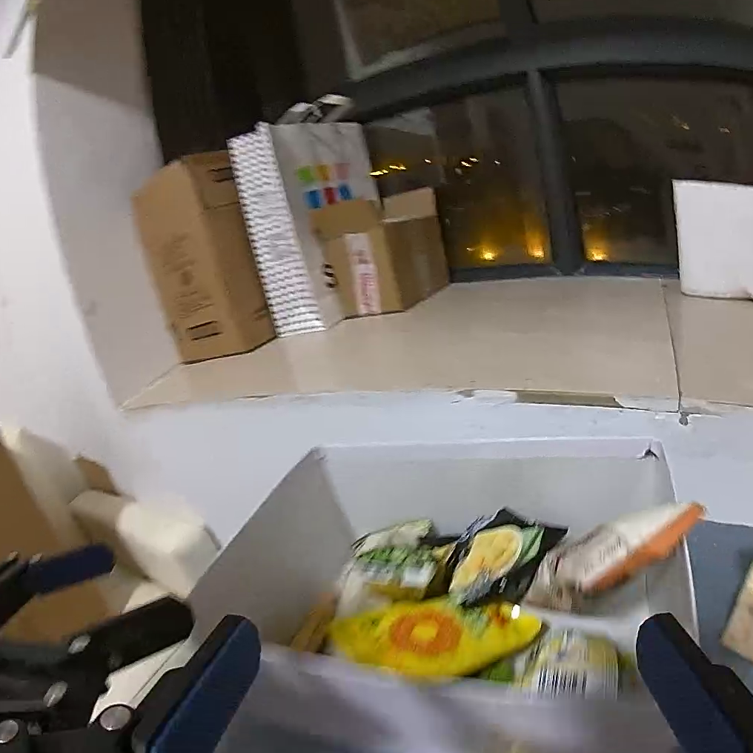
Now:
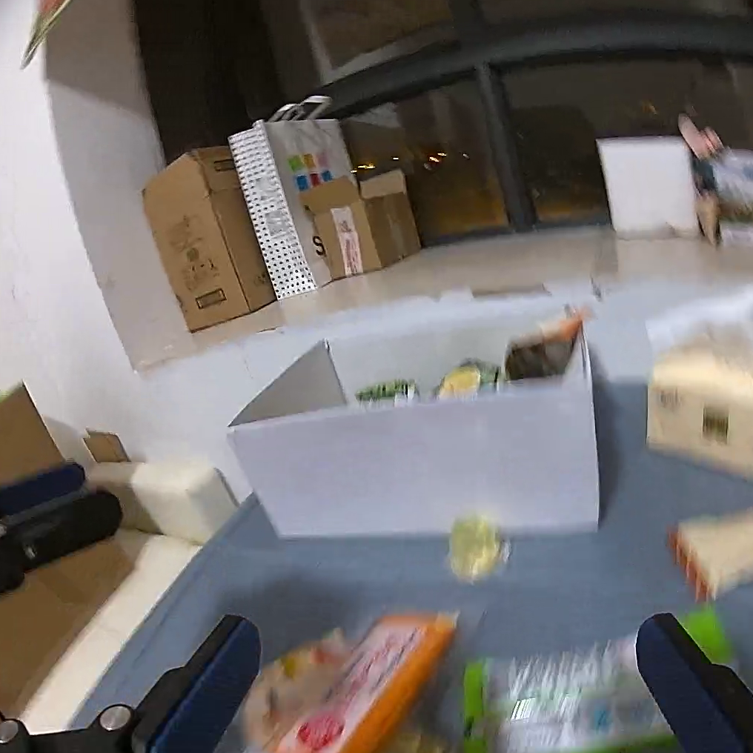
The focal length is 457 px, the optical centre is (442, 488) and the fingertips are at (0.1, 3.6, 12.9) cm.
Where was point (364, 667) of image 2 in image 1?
out of view
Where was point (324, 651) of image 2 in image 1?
out of view
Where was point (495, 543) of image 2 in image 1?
out of view
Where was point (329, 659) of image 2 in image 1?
out of view
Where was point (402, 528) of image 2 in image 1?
out of view
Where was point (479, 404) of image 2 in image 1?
[527, 706]
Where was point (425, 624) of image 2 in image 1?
out of view
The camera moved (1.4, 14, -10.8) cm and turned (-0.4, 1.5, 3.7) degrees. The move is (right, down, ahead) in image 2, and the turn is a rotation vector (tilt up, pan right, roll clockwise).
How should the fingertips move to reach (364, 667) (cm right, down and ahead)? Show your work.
Match in image 1: out of view, so can't triangulate
Depth by eye: about 23.9 cm
Right of the camera: about -4.4 cm
Down from the camera: about 10.0 cm
From the fingertips = (right, down, depth) - fingertips = (-4.4, 10.0, 23.9) - (0.1, 3.6, 12.9) = (-4.5, 6.4, 11.0) cm
Between the fingers? no
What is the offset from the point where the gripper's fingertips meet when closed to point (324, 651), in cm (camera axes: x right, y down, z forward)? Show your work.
Match in image 1: out of view, so can't triangulate
Depth by eye: about 27.6 cm
Right of the camera: about -7.7 cm
Down from the camera: about 10.6 cm
From the fingertips = (right, down, depth) - fingertips = (-7.7, 10.6, 27.6) - (0.1, 3.6, 12.9) = (-7.8, 7.0, 14.7) cm
Between the fingers? no
